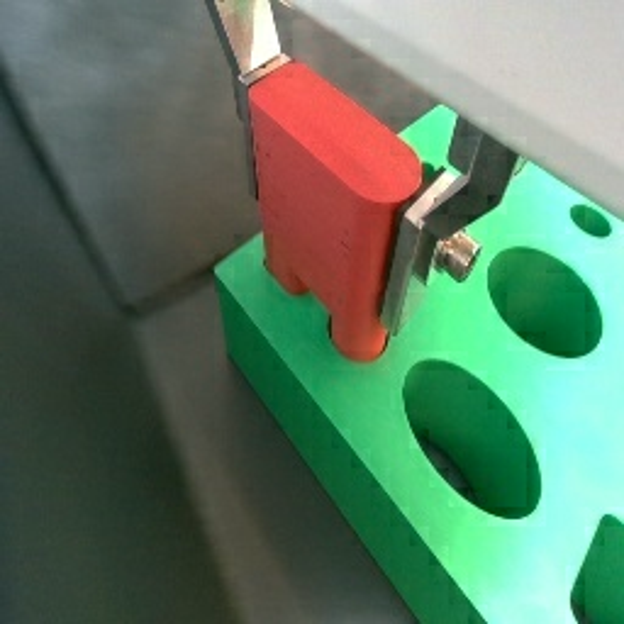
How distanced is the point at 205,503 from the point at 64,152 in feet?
0.51

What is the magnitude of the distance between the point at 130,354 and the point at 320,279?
106 mm

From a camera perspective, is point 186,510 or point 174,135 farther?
point 174,135

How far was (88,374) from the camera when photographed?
0.472 feet

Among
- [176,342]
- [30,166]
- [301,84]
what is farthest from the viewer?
[176,342]

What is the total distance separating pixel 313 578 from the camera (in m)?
0.16

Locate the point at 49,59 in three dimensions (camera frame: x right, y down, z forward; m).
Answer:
(-0.132, -0.099, 0.196)

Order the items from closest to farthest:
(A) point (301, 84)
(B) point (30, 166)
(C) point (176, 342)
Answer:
(A) point (301, 84) → (B) point (30, 166) → (C) point (176, 342)

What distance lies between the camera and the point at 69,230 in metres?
0.19

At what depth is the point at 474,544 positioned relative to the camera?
123 mm

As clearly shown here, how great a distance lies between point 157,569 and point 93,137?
17.1 centimetres

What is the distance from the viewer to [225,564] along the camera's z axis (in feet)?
0.53

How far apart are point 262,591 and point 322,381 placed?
71 millimetres

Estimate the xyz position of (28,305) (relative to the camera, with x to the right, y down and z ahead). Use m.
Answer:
(-0.097, -0.002, 0.133)

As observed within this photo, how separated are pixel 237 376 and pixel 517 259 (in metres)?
0.15

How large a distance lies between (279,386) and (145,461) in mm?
59

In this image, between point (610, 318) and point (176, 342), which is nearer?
point (610, 318)

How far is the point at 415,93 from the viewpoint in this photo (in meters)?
0.30

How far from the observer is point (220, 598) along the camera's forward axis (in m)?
0.15

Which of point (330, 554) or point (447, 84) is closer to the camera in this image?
point (447, 84)

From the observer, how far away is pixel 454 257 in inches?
4.21

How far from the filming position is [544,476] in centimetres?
13.3

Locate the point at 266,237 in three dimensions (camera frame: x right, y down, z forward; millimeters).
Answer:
(-17, -25, 169)
